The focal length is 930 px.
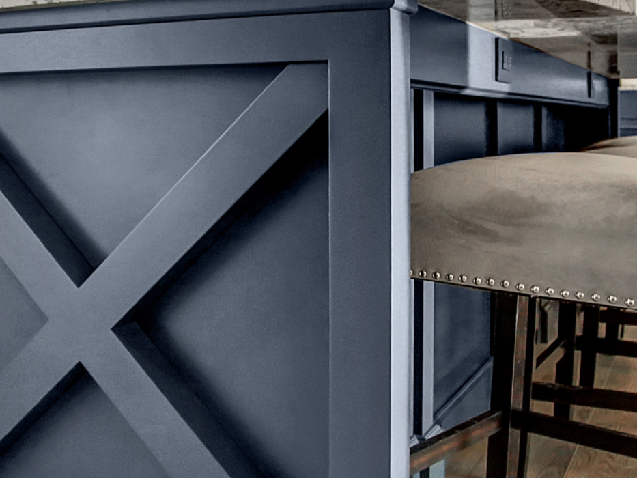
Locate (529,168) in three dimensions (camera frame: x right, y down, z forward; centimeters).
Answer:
(24, -9, 118)

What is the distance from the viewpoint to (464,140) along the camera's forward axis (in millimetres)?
1828

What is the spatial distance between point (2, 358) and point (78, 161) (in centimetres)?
33

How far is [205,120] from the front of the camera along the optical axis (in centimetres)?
114

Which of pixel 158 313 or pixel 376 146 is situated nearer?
pixel 376 146

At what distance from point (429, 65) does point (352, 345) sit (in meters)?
0.45

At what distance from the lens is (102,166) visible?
1.21 m

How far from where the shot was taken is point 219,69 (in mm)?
1125

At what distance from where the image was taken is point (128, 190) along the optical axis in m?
1.20

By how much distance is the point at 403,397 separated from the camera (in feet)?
3.52

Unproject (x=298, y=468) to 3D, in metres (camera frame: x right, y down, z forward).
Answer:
(-0.03, 0.28, 1.15)

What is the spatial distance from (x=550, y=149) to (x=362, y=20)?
5.85 feet

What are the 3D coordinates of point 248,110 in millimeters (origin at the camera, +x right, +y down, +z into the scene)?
(-83, -148, 1068)

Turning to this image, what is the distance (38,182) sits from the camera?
1261 millimetres

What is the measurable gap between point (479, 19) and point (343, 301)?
56 centimetres

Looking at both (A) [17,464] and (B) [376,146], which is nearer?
(B) [376,146]

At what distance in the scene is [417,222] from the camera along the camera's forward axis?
1.22 meters

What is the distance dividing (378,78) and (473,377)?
125 centimetres

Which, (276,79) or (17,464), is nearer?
(276,79)

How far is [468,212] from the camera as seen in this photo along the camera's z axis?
3.85ft

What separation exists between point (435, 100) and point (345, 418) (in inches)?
28.7
